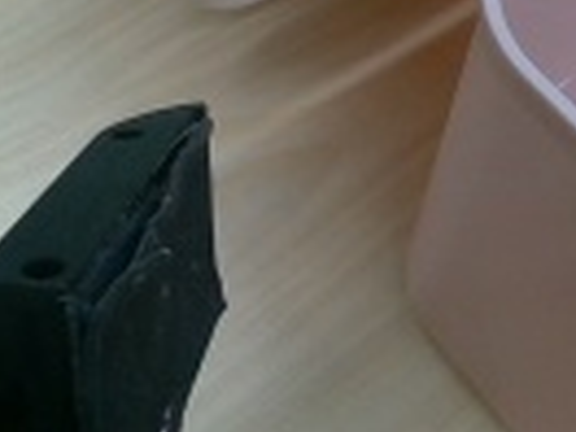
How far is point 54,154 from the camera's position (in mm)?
278

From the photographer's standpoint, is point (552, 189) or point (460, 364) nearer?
point (552, 189)

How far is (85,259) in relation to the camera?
0.07m

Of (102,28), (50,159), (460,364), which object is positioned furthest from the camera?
(102,28)

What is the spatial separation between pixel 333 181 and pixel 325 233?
0.056 feet

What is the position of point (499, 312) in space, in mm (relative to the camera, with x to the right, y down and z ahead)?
(47, 21, 206)

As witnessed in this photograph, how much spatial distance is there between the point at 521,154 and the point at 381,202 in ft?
0.38

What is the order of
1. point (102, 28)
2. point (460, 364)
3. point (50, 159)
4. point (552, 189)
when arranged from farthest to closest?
point (102, 28) → point (50, 159) → point (460, 364) → point (552, 189)

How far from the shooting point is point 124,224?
0.262 ft

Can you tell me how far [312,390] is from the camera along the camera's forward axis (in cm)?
25.1

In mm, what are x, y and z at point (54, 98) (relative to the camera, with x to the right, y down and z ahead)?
(-67, -35, 286)

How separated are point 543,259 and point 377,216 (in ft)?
0.33

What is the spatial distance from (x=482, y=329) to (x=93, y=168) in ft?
0.49

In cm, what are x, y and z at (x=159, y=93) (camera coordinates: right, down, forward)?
(-3.7, -3.7, 28.8)

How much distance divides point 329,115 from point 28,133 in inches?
3.40

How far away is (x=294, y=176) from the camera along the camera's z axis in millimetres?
278

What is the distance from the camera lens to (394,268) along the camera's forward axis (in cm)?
26.6

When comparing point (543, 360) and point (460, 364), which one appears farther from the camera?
point (460, 364)

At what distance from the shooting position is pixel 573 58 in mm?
231

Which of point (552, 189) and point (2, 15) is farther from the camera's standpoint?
point (2, 15)

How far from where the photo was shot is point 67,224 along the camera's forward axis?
0.261 feet

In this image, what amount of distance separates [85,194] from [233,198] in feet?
0.62

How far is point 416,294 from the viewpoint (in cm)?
24.7
